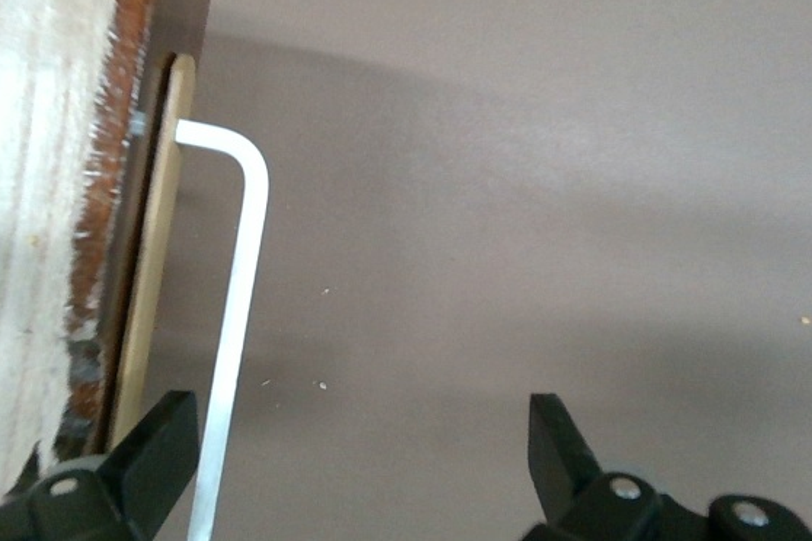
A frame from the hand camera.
Relative to the gripper's fingertips, the handle @ (x=242, y=291) is positioned 3.1 centimetres to the left, 4.2 centimetres up and 1.2 centimetres back.
